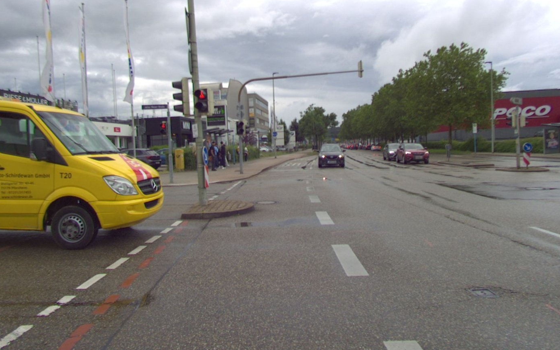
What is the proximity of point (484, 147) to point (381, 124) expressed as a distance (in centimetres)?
2178

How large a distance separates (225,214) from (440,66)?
5130 cm

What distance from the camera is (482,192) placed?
10.9 m

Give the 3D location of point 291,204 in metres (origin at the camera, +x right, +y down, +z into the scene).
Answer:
(0.29, 0.70, 9.98)

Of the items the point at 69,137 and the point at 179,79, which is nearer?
the point at 69,137

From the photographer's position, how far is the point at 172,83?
930 centimetres

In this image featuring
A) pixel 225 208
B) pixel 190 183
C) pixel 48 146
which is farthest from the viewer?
pixel 190 183

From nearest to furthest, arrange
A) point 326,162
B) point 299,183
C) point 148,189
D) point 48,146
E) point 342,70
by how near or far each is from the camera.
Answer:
point 48,146 < point 148,189 < point 299,183 < point 342,70 < point 326,162

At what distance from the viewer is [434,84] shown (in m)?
53.6

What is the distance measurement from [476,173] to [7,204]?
57.5ft

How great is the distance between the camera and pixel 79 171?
19.7ft

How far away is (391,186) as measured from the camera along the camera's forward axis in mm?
13351

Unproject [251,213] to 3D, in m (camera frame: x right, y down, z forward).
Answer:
(-0.61, 0.79, 8.74)

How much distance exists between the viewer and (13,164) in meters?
5.98

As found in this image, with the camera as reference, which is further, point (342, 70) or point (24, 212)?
point (342, 70)

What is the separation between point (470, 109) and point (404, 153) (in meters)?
24.8

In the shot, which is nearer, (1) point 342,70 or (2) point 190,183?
(2) point 190,183

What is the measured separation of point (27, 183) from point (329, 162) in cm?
2339

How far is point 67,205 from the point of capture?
20.0ft

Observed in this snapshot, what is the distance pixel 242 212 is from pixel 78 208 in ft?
11.7

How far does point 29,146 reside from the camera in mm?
5988

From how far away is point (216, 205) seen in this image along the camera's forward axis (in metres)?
9.06

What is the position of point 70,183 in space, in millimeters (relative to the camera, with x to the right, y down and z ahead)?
(-3120, 122, 5964)
